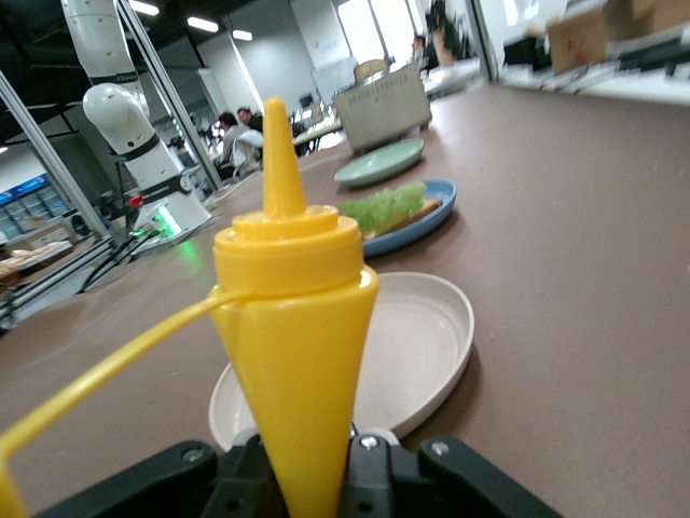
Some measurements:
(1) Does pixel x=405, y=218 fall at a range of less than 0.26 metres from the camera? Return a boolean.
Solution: False
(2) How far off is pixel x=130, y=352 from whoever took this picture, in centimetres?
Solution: ~9.3 centimetres.
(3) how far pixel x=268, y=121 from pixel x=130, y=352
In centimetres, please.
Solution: ~6.1 centimetres.
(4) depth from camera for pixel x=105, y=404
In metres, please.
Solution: ~0.412 metres.
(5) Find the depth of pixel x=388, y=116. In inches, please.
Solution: ~43.9 inches.
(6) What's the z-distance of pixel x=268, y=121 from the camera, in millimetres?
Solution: ~98 millimetres.
